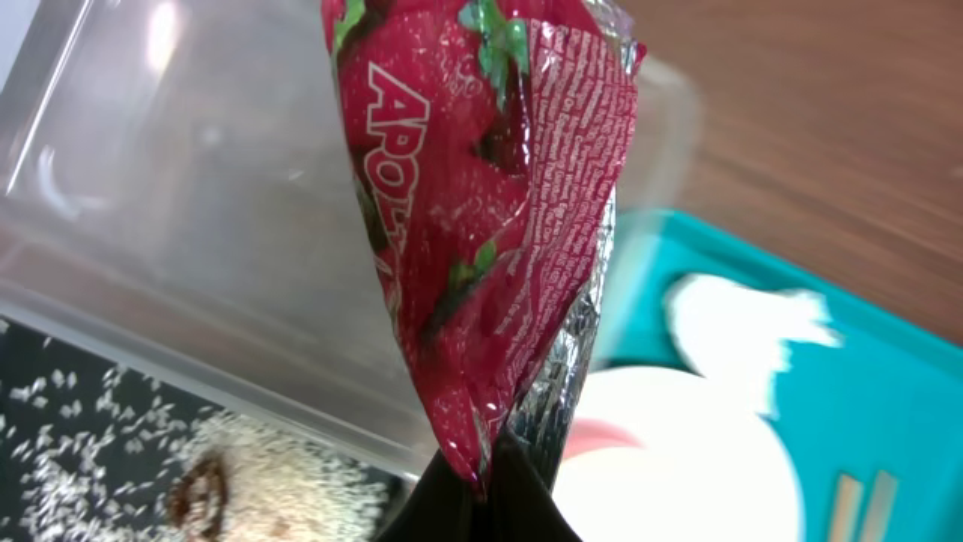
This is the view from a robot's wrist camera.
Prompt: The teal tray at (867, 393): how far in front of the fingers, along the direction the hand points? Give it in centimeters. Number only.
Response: 17.1

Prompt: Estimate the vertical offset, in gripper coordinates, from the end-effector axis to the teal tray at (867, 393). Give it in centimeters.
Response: down 13.1

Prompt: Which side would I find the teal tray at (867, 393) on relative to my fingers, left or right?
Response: right

